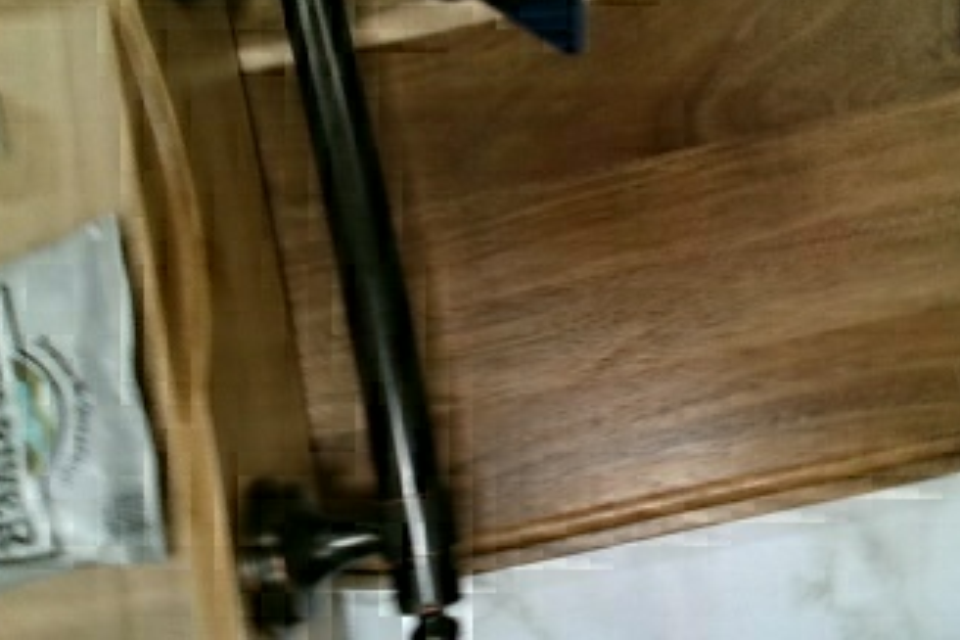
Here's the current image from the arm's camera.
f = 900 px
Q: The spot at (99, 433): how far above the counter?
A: 5.3 centimeters
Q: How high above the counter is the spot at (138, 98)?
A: 10.4 centimeters
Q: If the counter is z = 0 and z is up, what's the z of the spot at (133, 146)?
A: 10.7 centimeters
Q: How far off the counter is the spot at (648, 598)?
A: 0.0 centimeters
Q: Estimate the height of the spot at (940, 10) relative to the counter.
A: 0.0 centimeters
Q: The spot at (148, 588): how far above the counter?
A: 3.2 centimeters
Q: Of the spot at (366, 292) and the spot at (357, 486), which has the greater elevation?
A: the spot at (366, 292)
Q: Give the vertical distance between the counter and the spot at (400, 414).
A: 8.1 centimeters
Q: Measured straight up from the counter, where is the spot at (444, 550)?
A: 8.2 centimeters
